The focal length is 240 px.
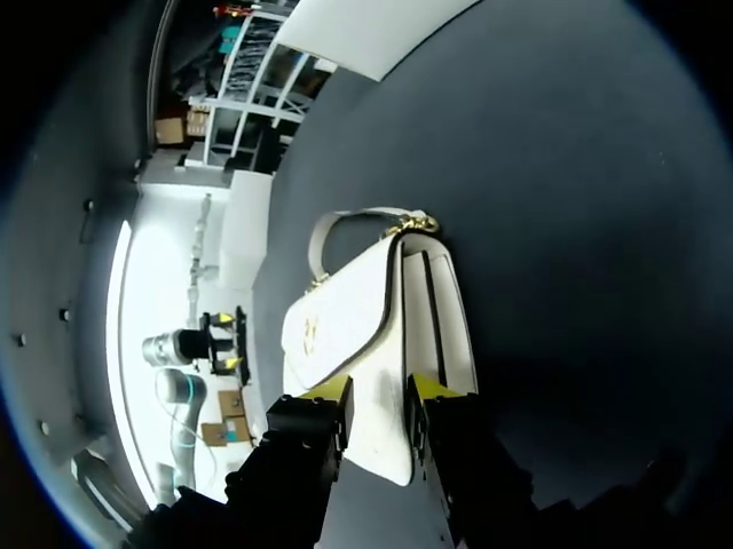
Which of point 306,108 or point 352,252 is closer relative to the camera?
point 352,252

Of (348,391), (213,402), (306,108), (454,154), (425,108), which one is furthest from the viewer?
(306,108)

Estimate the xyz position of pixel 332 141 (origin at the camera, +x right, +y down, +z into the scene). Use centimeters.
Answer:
(-7.1, -22.1, 32.5)

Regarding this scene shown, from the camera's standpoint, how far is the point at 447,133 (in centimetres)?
15.0

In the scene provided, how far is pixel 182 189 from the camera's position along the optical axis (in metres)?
2.429

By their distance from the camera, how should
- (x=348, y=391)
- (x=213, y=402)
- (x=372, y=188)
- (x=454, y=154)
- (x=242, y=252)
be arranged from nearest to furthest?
(x=348, y=391), (x=454, y=154), (x=372, y=188), (x=242, y=252), (x=213, y=402)

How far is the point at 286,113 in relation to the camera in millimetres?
2145

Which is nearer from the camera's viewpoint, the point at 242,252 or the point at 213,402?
the point at 242,252

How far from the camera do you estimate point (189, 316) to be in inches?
64.97

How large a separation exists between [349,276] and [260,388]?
2.706ft

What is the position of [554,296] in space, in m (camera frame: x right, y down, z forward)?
(0.083, 0.006, 0.093)

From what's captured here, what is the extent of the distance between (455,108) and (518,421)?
8.36 inches

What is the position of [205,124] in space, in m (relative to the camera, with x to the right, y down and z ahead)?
(-2.244, -2.069, 2.011)

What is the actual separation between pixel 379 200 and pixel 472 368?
0.163 metres

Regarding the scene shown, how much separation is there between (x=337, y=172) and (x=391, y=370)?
0.884 ft

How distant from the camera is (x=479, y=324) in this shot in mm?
127

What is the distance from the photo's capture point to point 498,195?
11.9 cm

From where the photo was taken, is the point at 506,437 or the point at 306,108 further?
the point at 306,108

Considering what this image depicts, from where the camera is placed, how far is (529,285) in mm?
104

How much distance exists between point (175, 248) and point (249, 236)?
2.801m

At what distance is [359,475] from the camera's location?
21.3cm

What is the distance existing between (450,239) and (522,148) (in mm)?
75

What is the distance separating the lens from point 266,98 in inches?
78.75
